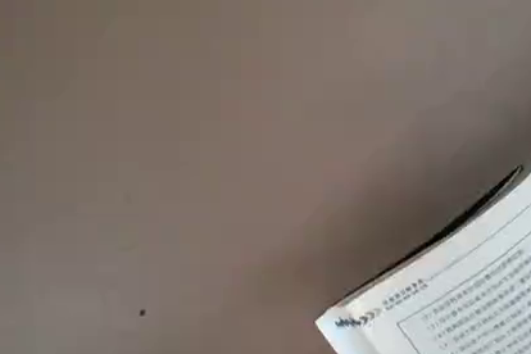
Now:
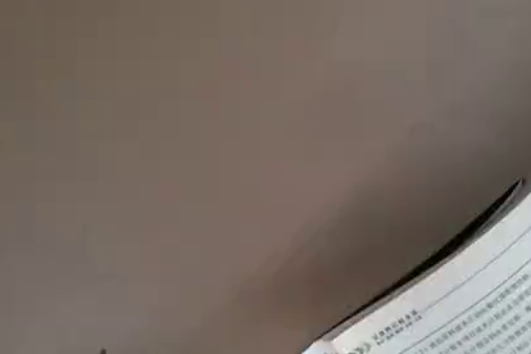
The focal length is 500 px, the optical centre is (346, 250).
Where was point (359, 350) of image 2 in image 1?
[370, 314]
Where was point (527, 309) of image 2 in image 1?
[521, 281]
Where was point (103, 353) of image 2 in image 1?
[142, 312]
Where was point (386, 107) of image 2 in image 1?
[399, 98]
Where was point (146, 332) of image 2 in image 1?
[180, 295]
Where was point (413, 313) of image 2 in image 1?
[419, 282]
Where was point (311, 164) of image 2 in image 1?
[330, 148]
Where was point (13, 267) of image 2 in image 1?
[64, 234]
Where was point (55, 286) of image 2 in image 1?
[101, 252]
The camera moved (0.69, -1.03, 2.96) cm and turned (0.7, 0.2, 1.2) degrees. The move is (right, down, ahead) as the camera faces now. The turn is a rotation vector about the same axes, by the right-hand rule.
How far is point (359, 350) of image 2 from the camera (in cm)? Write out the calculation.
Match in image 1: (370, 314)
Lens distortion: small
Without the rotation = (370, 314) rotated by (-0.7, -0.2, -1.2) degrees = (370, 320)
Disparity in y = 320 − 350 = -30 px
Pixels from centre = 320 − 250 = 70 px
Depth = (focal length × move down − pixels from centre × move ahead) / disparity = (500 × (-1.03) − 70 × 2.96) / (-30) = (-515 − 207.2) / (-30) = -722.2 / (-30) = 24.1 cm
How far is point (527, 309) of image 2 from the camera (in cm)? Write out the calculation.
Match in image 1: (521, 281)
Lens distortion: small
Without the rotation = (521, 281) rotated by (-0.7, -0.2, -1.2) degrees = (520, 283)
Disparity in y = 283 − 309 = -26 px
Pixels from centre = 283 − 250 = 33 px
Depth = (focal length × move down − pixels from centre × move ahead) / disparity = (500 × (-1.03) − 33 × 2.96) / (-26) = (-515 − 97.68) / (-26) = -612.68 / (-26) = 23.6 cm
